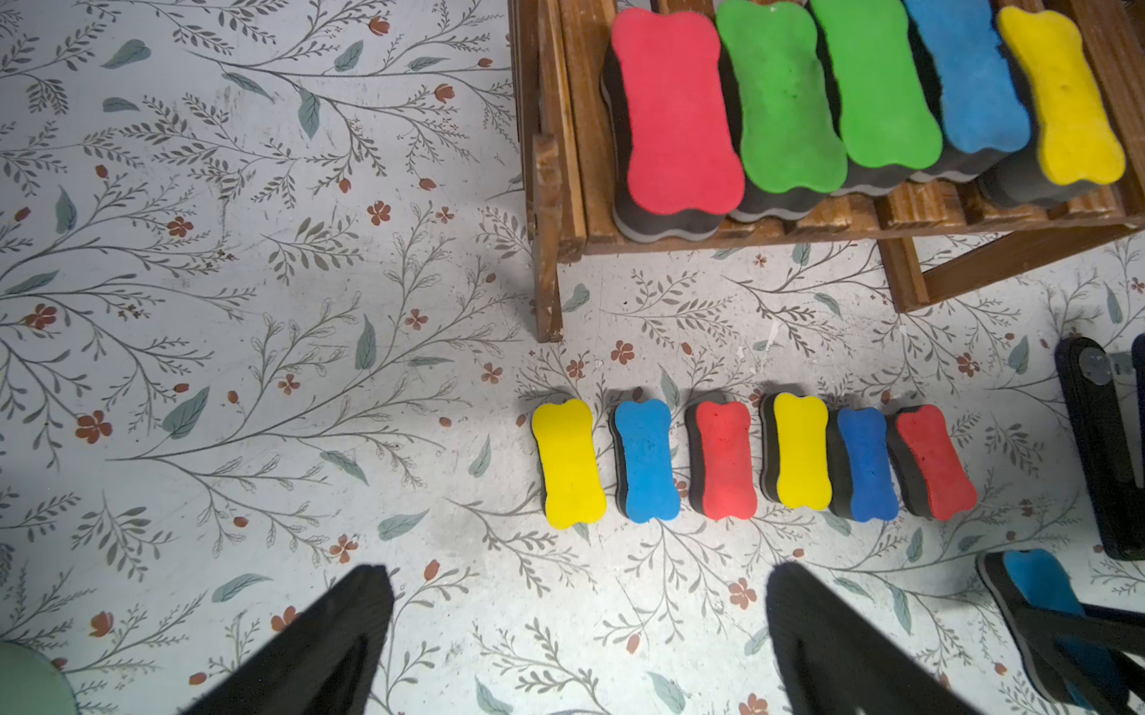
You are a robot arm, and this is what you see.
Does the yellow eraser at pixel (x=562, y=423) fit in 0.05 meters of space side to side? (yes/no) yes
From where this photo was taken, how far away is the blue eraser at pixel (x=641, y=420)? Reply in plain English. Roughly 0.261 meters from the viewpoint.
What width must the gripper clear to close on the blue eraser at pixel (x=641, y=420)? Reply in plain English. Probably around 0.035 meters.
Which lies at the greater depth: the red eraser at pixel (x=686, y=170) or the yellow eraser at pixel (x=562, y=423)? Reply in plain English. The farther one is the yellow eraser.
